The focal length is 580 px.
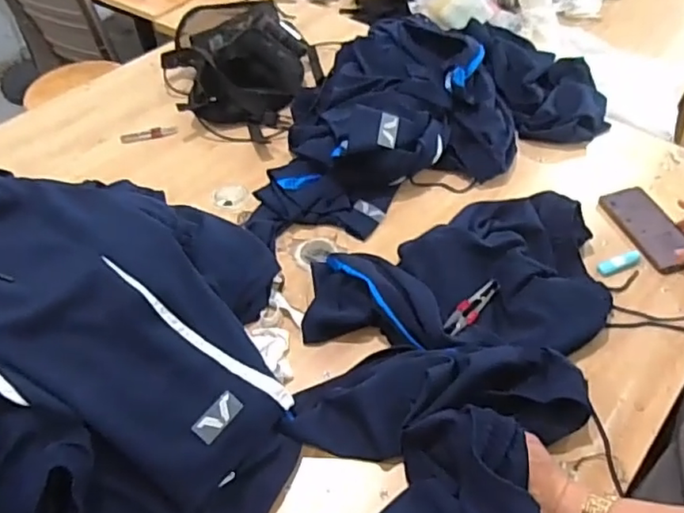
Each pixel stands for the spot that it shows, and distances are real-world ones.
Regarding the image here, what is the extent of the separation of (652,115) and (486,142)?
0.427m

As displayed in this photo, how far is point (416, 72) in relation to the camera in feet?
3.180

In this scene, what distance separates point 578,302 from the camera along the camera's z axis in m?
0.750

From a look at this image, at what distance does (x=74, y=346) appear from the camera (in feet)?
1.752

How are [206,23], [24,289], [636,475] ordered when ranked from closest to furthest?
[24,289] → [636,475] → [206,23]

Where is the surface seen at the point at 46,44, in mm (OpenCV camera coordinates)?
(-945, -677, 1849)

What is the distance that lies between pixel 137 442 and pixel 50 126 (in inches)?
30.09

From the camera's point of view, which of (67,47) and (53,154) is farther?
(67,47)

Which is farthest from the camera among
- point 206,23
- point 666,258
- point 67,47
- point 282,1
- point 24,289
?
point 67,47

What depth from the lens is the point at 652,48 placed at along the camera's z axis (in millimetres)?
1361

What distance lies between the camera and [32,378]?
511 millimetres

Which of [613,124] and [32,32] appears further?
[32,32]

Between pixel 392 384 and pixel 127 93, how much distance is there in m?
0.843

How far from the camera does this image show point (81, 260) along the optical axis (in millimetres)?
572

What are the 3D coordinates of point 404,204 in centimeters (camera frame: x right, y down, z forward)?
(10.0, -8.4, 93.2)

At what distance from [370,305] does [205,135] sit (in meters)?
0.514

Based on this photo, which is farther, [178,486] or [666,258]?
[666,258]

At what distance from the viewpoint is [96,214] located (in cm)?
61.2

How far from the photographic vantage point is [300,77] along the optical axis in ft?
3.843

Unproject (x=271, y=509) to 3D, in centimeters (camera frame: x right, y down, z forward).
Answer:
(-7.6, 27.4, 62.5)

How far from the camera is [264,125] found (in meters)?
1.087

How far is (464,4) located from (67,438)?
42.37 inches

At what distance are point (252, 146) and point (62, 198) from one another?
1.502 ft
